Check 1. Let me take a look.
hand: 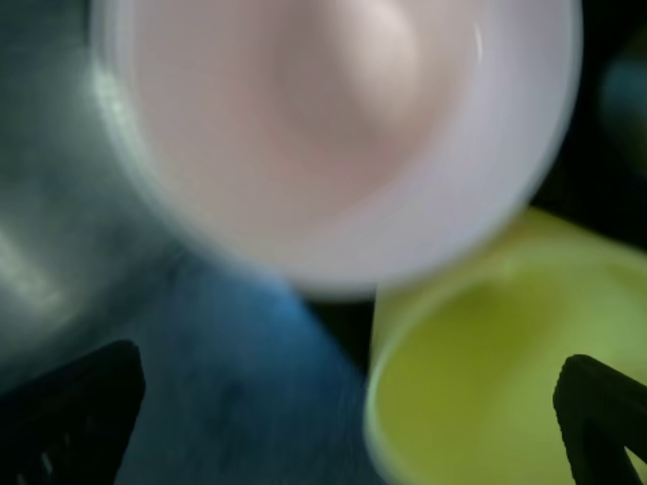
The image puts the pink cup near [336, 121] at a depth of 15.4 cm.
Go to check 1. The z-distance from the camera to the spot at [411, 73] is 15.0 cm.
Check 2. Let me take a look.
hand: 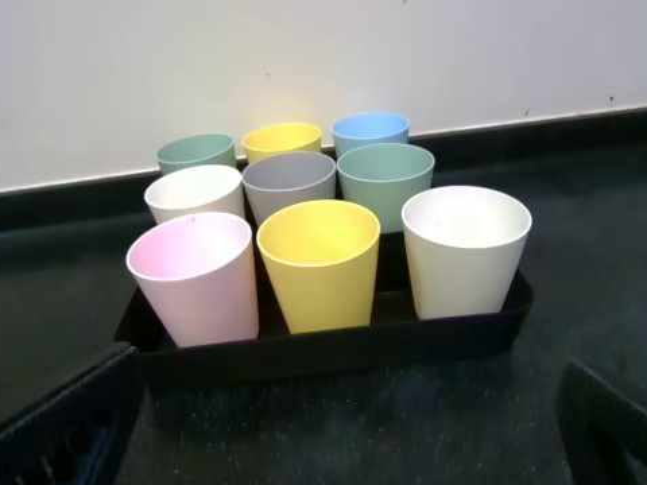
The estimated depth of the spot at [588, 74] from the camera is 47.9 cm.
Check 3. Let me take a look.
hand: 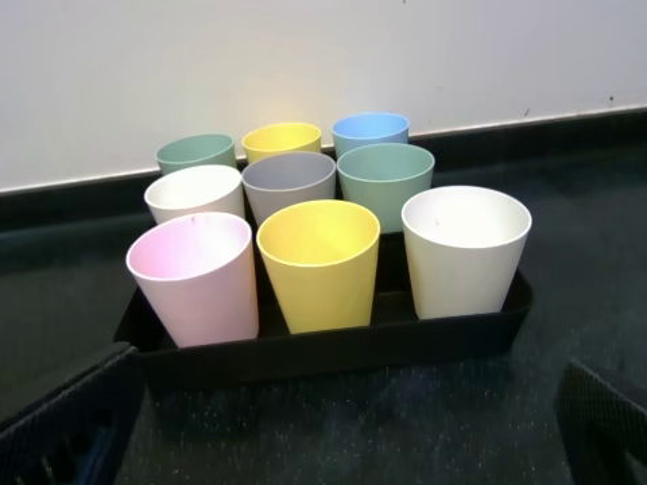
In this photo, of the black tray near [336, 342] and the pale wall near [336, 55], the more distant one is the pale wall.
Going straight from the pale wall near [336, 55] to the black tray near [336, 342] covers 30.1 cm.
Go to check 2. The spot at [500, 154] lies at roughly 48.9 cm from the camera.
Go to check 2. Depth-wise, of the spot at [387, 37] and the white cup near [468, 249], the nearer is the white cup near [468, 249].
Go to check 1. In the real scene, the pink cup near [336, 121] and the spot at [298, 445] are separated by 15.5 cm, point to point.
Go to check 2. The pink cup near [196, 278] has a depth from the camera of 23.7 cm.
